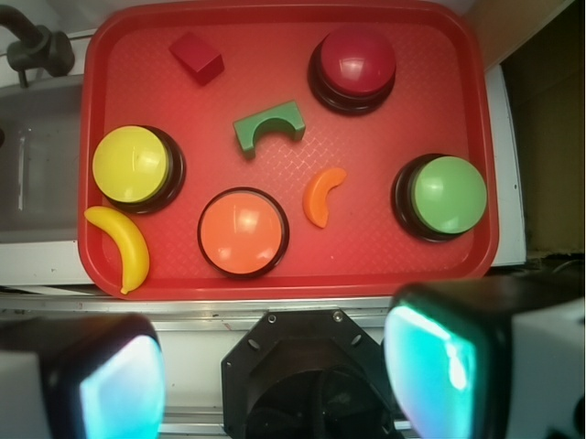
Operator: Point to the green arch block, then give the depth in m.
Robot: x=268, y=126, 0.301 m
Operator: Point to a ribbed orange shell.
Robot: not found
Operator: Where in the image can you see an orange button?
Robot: x=244, y=230
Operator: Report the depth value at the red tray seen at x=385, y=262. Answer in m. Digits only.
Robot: 0.308
